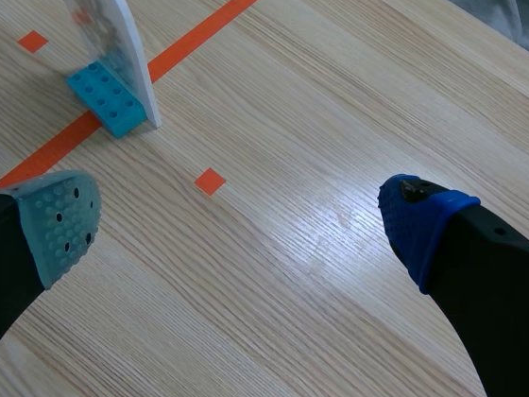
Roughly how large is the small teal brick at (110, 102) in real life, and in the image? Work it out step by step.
Real size ≈ 6.6 cm
Endpoints: (82, 70), (133, 127)
Apparent size = √((133 − 82)² + (127 − 70)²) = 76 px
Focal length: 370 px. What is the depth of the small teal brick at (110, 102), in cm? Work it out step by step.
Depth = focal length × real size ÷ apparent size = 370 × 6.6 ÷ 76 = 32.1 cm
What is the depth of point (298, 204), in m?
0.326
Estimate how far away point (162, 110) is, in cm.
33.9
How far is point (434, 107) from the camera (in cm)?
39.9
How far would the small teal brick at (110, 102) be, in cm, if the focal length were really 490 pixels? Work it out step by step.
Depth = focal length × real size ÷ apparent size = 490 × 6.6 ÷ 76 = 42.6 cm
